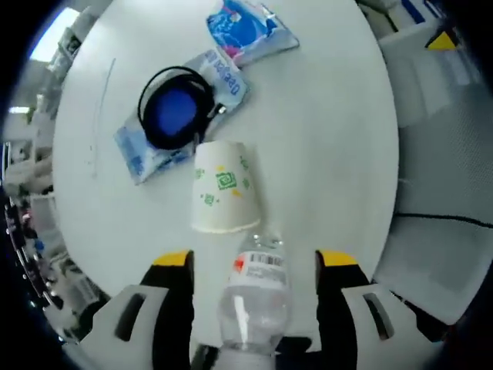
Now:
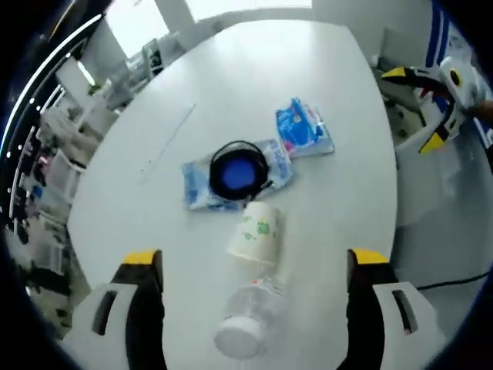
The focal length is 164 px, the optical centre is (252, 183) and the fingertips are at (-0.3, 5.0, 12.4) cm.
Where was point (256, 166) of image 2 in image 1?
[194, 92]
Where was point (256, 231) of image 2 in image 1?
[218, 188]
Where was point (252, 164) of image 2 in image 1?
[188, 92]
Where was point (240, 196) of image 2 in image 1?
[187, 139]
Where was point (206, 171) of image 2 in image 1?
[139, 127]
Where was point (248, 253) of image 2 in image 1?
[218, 225]
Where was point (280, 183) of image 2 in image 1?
[232, 103]
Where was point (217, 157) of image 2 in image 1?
[145, 103]
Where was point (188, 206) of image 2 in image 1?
[138, 179]
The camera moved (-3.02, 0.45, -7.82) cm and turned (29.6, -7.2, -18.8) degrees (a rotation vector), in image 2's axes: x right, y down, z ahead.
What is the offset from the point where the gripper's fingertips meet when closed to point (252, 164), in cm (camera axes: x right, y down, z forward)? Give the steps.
In image 1: (188, 92)
Lens distortion: too large to triangulate
Depth by eye ≈ 29.3 cm
Right of the camera = (x - centre x) · depth / focal length = (252 - 252) · 29.3 / 164 = 0.0 cm
Down from the camera = (y - centre y) · depth / focal length = (164 - 183) · 29.3 / 164 = -3.4 cm
From the fingertips = (right, down, depth) - fingertips = (0.0, -3.4, 29.3) - (-0.3, 5.0, 12.4) = (0.3, -8.4, 16.9) cm
Between the fingers? no
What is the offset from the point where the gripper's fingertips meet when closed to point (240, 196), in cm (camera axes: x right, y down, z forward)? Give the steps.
In image 1: (187, 139)
Lens distortion: too large to triangulate
Depth by eye ≈ 27.8 cm
Right of the camera = (x - centre x) · depth / focal length = (240 - 252) · 27.8 / 164 = -2.0 cm
Down from the camera = (y - centre y) · depth / focal length = (196 - 183) · 27.8 / 164 = 2.2 cm
From the fingertips = (right, down, depth) - fingertips = (-2.0, 2.2, 27.8) - (-0.3, 5.0, 12.4) = (-1.7, -2.8, 15.4) cm
Between the fingers? no
